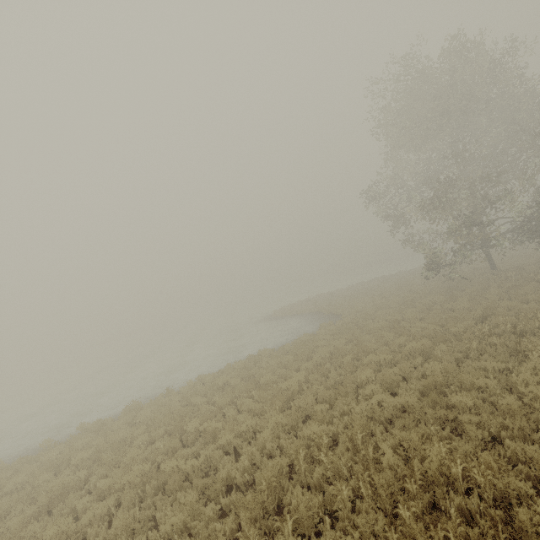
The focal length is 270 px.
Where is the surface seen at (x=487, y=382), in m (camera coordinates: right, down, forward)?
(6.13, 3.18, 7.61)

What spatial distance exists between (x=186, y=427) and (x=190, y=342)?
24.1 meters

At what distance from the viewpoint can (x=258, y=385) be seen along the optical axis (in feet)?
42.2

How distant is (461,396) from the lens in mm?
6965

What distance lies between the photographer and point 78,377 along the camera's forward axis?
3066 centimetres

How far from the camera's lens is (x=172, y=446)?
29.0ft

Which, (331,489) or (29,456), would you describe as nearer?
(331,489)

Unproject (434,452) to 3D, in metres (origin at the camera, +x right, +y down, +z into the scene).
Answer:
(3.41, 3.80, 5.62)

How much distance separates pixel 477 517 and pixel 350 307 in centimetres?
2097

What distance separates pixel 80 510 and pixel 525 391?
12.1 metres

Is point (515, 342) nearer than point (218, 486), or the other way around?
point (218, 486)

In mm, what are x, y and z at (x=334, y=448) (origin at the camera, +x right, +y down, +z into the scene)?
(1733, 4792, 7250)

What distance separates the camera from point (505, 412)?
249 inches

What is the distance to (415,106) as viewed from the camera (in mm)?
20859

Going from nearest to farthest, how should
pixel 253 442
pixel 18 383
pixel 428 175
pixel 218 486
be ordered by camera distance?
pixel 218 486
pixel 253 442
pixel 428 175
pixel 18 383

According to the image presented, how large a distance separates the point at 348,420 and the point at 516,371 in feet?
17.0

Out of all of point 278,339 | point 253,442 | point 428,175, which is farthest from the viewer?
point 428,175

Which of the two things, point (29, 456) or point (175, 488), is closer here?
point (175, 488)

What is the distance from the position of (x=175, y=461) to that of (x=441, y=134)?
2586 centimetres

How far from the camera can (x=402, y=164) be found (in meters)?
27.1

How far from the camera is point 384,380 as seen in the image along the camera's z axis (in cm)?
917
